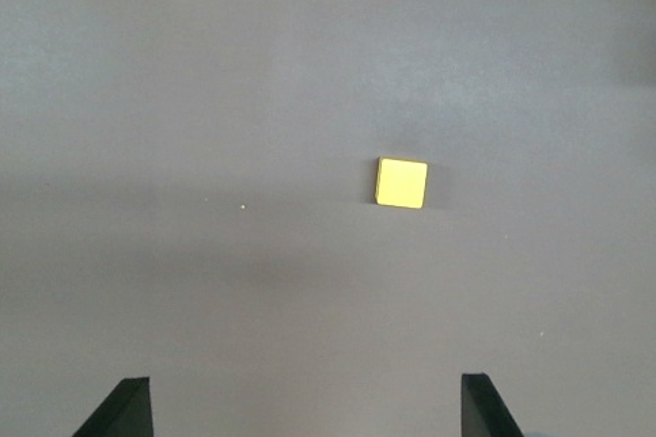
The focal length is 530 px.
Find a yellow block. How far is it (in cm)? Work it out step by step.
Location: (399, 177)
Edges: (378, 180), (424, 186)
Size in the image = sqrt((424 - 378)^2 + (186 - 180)^2) = 46 px
Real size ≈ 5.0 cm
Depth = focal length * real size / size in the image = 530 * 5.0 / 46 = 57.6 cm
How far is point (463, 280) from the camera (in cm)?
62.7
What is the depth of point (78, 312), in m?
0.647
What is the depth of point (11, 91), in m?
0.616
